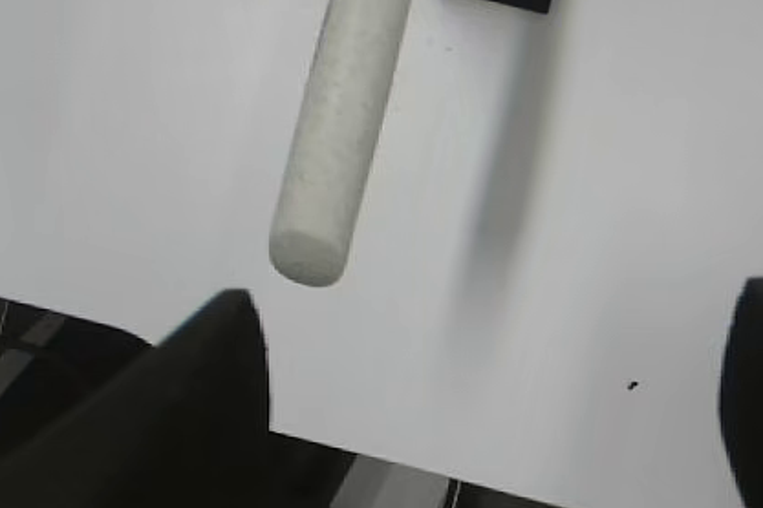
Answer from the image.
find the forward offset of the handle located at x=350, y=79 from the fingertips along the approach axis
About 3.7 inches.
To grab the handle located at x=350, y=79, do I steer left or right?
Left.
